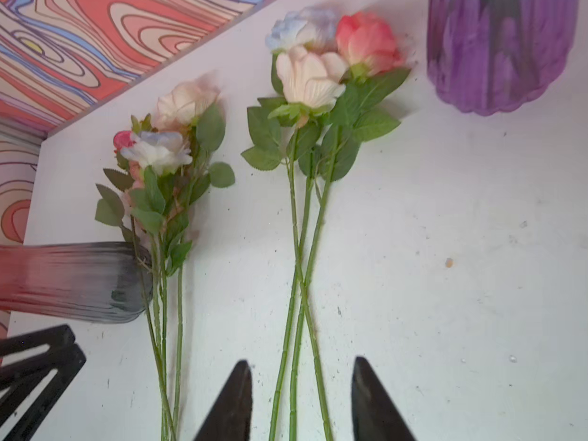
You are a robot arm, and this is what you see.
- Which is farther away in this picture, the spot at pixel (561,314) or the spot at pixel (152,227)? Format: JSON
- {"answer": "spot at pixel (152,227)"}
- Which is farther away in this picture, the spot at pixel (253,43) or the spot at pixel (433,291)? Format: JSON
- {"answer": "spot at pixel (253,43)"}
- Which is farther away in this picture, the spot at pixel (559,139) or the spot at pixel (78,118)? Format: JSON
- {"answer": "spot at pixel (78,118)"}
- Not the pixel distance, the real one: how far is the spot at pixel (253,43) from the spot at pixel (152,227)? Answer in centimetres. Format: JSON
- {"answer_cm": 28.3}
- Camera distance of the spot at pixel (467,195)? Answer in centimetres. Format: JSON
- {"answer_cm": 28.0}
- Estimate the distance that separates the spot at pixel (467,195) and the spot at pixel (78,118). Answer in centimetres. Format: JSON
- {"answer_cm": 79.1}
